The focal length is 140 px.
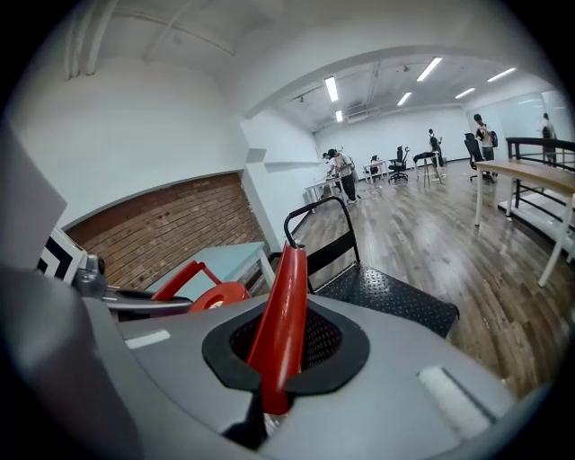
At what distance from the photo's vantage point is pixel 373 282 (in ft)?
2.80

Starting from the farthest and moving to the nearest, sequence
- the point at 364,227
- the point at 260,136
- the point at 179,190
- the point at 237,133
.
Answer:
the point at 364,227, the point at 260,136, the point at 237,133, the point at 179,190

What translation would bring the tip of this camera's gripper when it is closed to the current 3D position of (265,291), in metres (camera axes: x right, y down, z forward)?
(-0.266, 0.682, 1.334)

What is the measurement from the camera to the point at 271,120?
2.61m

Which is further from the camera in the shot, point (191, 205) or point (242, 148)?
point (242, 148)

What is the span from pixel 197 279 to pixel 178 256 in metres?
0.59

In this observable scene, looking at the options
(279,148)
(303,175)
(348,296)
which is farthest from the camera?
(303,175)

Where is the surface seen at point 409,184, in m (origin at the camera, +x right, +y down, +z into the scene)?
(3.400, -1.213, 2.981)

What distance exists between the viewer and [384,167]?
15.481 feet

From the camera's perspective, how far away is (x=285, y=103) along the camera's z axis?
2.79m

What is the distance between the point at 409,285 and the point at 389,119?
669.3 centimetres

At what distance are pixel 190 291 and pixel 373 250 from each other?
1.69 m

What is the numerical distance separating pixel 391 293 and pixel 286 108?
4.72m

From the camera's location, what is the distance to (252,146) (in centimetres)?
151.8

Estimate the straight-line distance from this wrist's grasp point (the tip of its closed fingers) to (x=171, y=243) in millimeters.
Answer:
1281

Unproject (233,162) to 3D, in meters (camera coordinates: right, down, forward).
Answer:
(-0.689, -0.801, 1.489)

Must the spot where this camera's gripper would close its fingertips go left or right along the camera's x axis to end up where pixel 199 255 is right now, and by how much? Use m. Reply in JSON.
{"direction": "left", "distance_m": 0.756}

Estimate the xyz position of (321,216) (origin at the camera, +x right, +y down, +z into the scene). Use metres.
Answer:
(0.782, -0.277, 3.246)

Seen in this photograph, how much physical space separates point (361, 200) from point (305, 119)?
381.6 cm

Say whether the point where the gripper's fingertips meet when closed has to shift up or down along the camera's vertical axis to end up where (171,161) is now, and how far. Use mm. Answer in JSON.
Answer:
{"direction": "up", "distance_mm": 618}

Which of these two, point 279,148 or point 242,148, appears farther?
point 279,148

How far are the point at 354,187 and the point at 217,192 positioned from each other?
306.9cm

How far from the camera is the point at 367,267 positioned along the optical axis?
3.298 feet

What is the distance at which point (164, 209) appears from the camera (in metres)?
0.91

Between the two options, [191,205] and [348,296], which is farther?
[191,205]

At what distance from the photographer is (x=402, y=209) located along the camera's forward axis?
6.399ft

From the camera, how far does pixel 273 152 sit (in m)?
2.46
